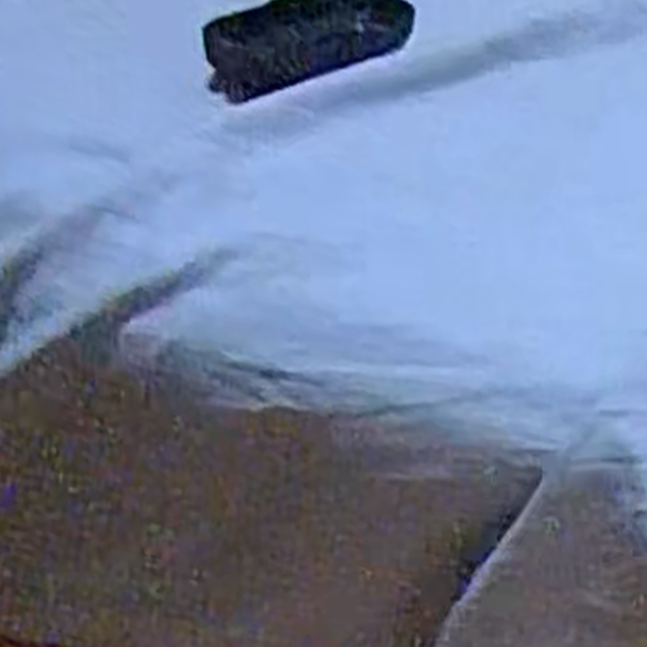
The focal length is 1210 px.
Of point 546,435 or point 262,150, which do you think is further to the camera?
point 262,150

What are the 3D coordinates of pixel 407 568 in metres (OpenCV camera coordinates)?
(0.035, 0.103, 0.501)

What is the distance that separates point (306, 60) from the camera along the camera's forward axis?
23.47 inches

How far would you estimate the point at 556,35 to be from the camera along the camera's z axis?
0.657m

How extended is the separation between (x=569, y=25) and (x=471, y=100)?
10.7 cm

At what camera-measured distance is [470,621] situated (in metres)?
0.495

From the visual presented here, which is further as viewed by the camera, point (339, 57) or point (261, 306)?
point (339, 57)

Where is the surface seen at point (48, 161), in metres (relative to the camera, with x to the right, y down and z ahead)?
(-0.126, -0.074, 0.579)

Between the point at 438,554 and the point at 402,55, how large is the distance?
0.849 feet

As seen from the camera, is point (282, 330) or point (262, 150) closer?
point (282, 330)

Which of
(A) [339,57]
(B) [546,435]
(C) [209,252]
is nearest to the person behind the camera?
(B) [546,435]

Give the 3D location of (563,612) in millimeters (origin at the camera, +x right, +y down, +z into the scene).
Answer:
(96, 116, 471)

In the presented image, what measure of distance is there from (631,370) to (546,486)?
6.1cm

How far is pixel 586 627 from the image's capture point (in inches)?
18.47

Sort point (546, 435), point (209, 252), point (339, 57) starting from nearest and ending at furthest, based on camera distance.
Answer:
1. point (546, 435)
2. point (209, 252)
3. point (339, 57)

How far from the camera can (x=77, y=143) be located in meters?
0.587

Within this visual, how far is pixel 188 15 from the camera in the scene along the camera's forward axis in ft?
2.057

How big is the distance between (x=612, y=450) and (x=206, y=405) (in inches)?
6.62

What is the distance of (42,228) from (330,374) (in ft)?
0.498

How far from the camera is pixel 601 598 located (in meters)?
0.460

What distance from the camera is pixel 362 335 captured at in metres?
0.500

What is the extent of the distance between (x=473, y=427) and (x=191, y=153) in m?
0.187

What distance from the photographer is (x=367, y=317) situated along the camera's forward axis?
1.665 ft
